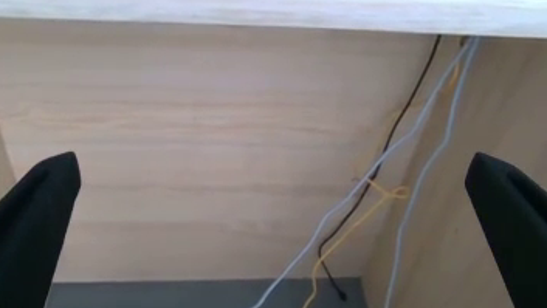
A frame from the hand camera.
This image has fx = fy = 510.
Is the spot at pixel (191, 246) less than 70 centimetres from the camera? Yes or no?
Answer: no
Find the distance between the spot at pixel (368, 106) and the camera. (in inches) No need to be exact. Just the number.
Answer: 36
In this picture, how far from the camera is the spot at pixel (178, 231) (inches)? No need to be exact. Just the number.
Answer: 42
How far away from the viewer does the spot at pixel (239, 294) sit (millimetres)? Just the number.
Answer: 1167
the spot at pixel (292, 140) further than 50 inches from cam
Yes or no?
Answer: no
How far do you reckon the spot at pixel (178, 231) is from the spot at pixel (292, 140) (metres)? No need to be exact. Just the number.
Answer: 0.33
